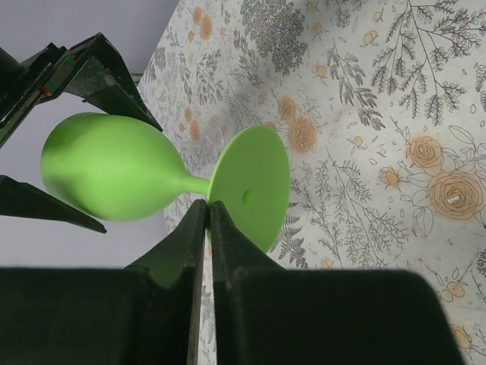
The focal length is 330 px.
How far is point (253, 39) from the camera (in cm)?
46.1
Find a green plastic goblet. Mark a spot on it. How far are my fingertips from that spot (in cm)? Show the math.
Where the fingertips would meet: pixel (207, 206), depth: about 14.9 cm
Green plastic goblet: pixel (108, 165), depth: about 20.7 cm
Forward = object depth - fingertip depth = 20.7 - 14.9 = 5.8 cm
Right of the fingertips: about -6.3 cm
Down from the fingertips: about -1.8 cm
Straight-line distance = sqrt(forward^2 + right^2 + down^2) = sqrt(5.8^2 + (-6.3)^2 + (-1.8)^2) = 8.8 cm
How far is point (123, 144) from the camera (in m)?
0.210
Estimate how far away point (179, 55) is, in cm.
65.2
